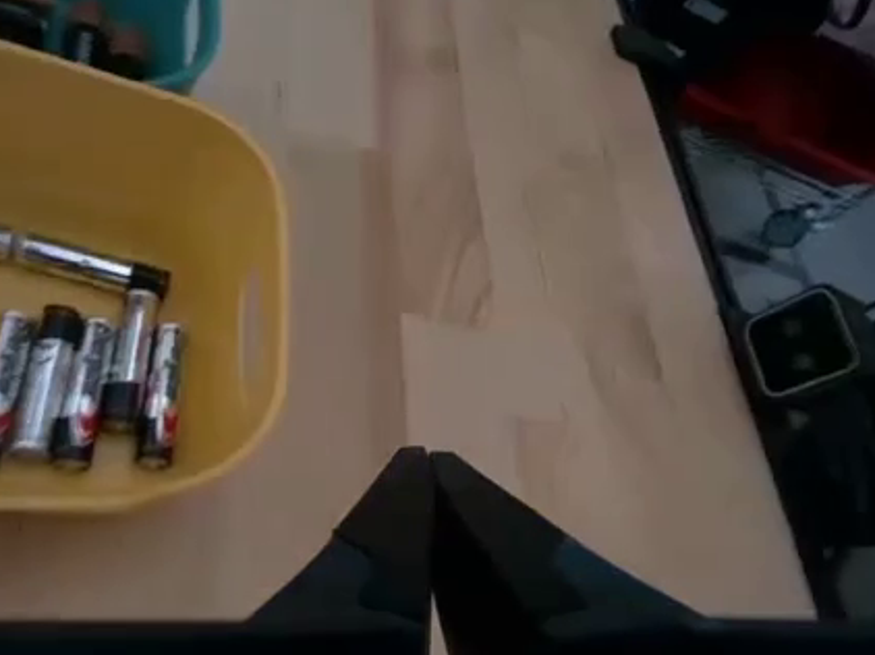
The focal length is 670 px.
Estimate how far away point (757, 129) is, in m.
1.713
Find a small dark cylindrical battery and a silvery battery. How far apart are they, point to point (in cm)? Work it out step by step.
Small dark cylindrical battery: at (61, 322), depth ~ 18.9 cm
Silvery battery: at (125, 382), depth ~ 18.9 cm
Offset in the image plane ~ 2.5 cm
Depth offset = 18.9 - 18.9 = 0.0 cm
Straight-line distance = sqrt(offset in the image plane**2 + depth offset**2) = sqrt(2.5**2 + 0.0**2) = 2.5 cm
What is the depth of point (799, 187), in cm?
192.9
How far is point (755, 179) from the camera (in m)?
1.911
